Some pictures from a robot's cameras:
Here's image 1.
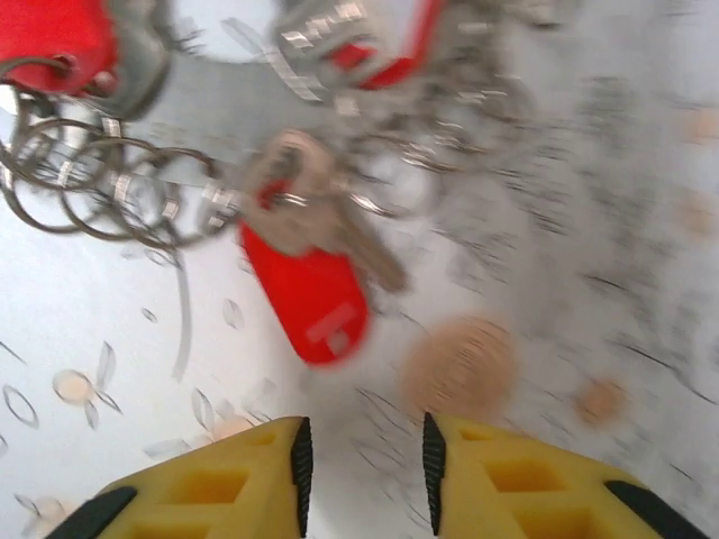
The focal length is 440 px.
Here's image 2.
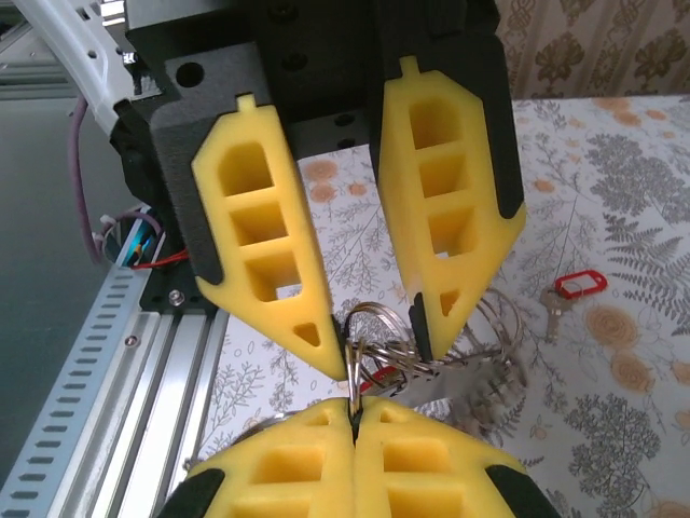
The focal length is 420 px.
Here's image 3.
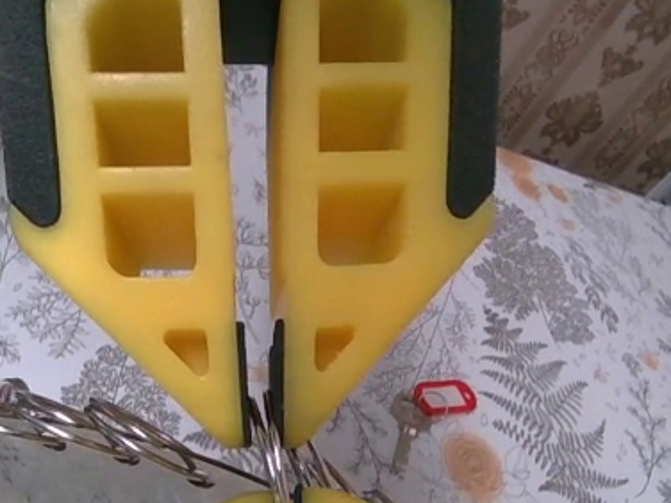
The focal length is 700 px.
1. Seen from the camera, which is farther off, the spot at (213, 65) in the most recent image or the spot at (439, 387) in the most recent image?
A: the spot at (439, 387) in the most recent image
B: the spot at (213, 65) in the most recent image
A
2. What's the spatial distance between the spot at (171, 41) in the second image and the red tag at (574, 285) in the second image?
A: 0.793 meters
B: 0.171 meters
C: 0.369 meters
C
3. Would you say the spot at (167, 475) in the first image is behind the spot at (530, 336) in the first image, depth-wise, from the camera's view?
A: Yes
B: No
B
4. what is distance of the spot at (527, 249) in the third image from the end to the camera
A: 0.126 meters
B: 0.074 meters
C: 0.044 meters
A
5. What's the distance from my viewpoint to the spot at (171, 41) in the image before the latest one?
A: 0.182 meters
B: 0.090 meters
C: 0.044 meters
B
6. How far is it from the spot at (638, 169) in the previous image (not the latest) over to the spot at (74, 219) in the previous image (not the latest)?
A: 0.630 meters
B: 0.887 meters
A
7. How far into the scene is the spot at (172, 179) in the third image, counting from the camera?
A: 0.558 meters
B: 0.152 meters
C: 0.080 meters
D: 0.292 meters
C
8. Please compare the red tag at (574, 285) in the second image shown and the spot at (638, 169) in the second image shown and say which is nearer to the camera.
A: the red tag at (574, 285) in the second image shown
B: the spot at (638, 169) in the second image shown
A
